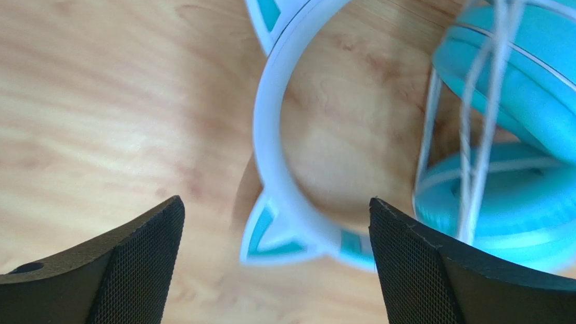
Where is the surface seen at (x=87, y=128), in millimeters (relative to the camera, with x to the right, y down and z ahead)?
(-113, -19, 185)

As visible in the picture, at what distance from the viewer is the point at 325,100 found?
0.652ft

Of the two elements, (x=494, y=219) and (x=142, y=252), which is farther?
(x=494, y=219)

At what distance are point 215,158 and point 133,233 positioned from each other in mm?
106

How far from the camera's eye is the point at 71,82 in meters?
0.175

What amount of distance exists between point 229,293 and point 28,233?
0.134 metres

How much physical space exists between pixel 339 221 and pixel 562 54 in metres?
0.146

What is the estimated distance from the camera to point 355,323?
0.876ft

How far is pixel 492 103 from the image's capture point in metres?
0.161

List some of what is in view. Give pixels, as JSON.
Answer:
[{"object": "pale headband", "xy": [265, 126]}]

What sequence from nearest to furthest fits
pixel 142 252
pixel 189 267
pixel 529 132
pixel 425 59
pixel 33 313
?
pixel 33 313 → pixel 142 252 → pixel 529 132 → pixel 425 59 → pixel 189 267

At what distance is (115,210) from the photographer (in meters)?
0.205

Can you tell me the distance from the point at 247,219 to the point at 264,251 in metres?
0.024

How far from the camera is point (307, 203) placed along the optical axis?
214mm

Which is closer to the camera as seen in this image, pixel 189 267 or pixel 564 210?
pixel 564 210

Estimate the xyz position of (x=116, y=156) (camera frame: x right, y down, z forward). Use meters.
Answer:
(-0.100, -0.003, 0.193)

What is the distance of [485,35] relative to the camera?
153 millimetres

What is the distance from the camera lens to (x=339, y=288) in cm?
25.2
